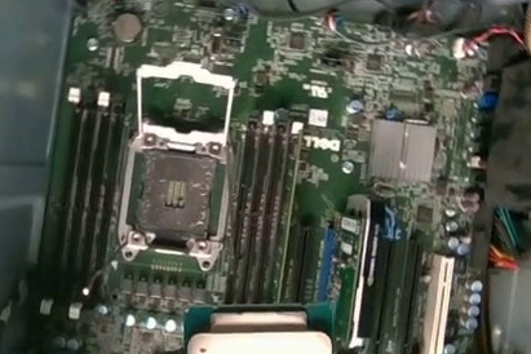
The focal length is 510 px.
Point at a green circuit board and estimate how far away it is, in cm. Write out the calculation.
Position in the image: (345, 118)
Endpoints: (51, 182), (446, 229)
Size in the image = √((446 − 51)² + (229 − 182)²) = 398 px
Real size ≈ 28.9 cm
Distance from the camera = focal length × real size / size in the image = 510 × 28.9 / 398 = 37.0 cm
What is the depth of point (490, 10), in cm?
36.9
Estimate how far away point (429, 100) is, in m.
0.377
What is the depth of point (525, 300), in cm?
33.5
